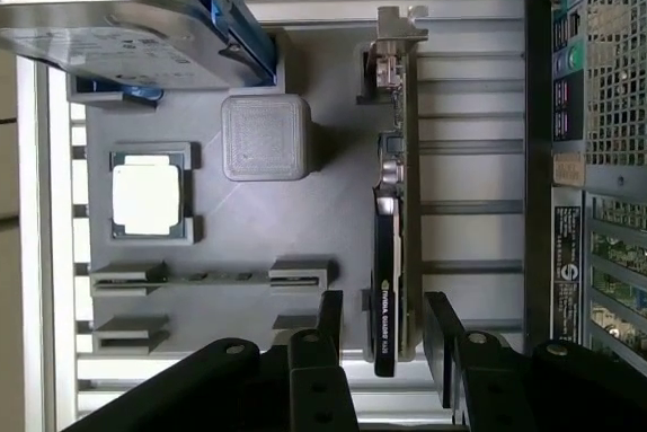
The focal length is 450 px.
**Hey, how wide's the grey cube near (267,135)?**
2.9 centimetres

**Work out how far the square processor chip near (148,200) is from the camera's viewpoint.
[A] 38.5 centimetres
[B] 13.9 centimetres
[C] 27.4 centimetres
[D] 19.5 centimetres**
[C]

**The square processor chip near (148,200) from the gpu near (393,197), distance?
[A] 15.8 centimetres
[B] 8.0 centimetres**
[A]

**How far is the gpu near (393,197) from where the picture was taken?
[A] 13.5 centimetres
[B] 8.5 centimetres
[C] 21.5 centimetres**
[C]

